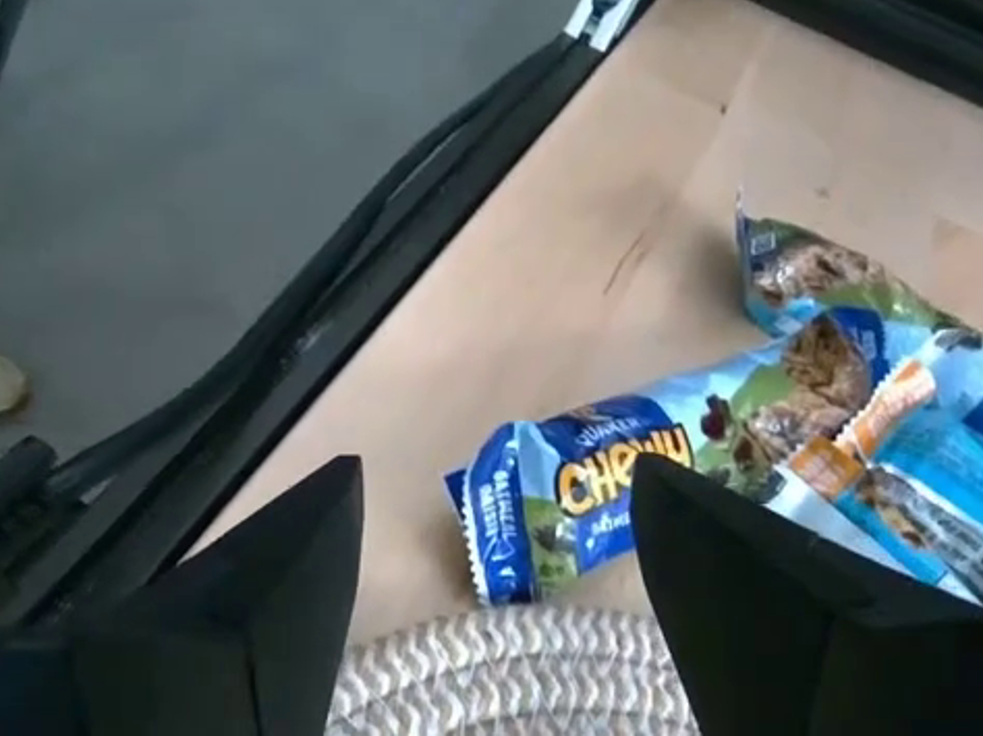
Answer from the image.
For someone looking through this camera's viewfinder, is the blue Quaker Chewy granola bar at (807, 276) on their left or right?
Right.
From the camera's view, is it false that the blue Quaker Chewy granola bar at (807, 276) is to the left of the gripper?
Yes.
